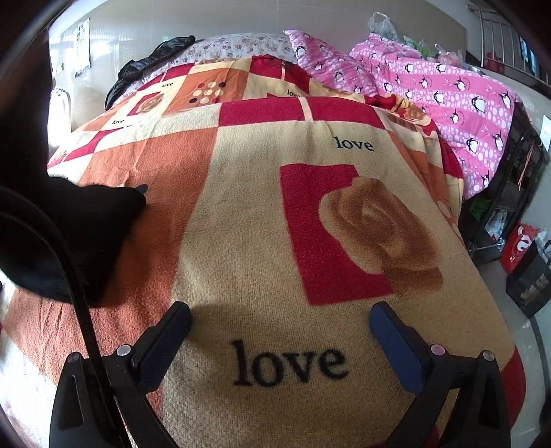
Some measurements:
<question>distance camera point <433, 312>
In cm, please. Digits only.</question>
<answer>10.3</answer>
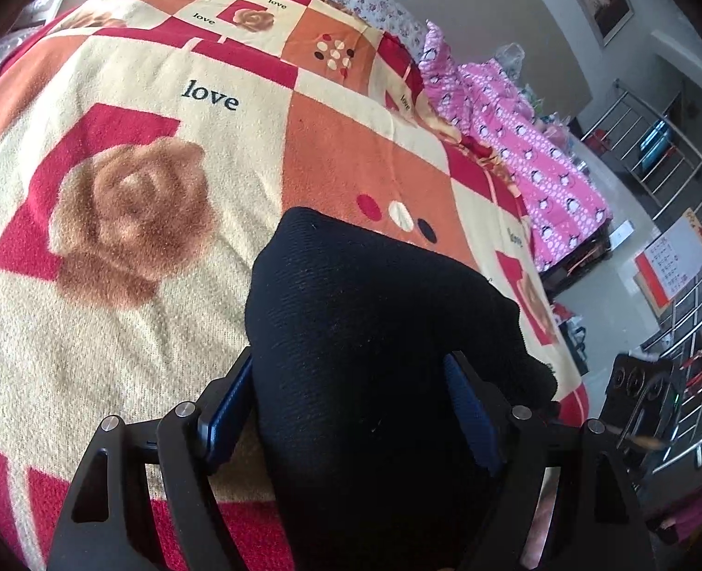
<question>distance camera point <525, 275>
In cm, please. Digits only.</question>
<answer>42.5</answer>
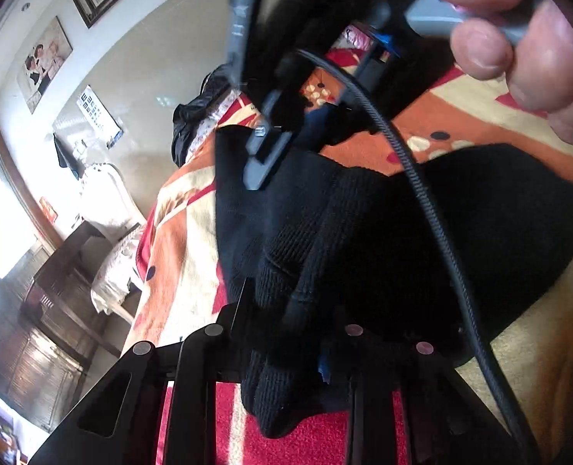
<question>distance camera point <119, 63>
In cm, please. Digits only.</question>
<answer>96.0</answer>
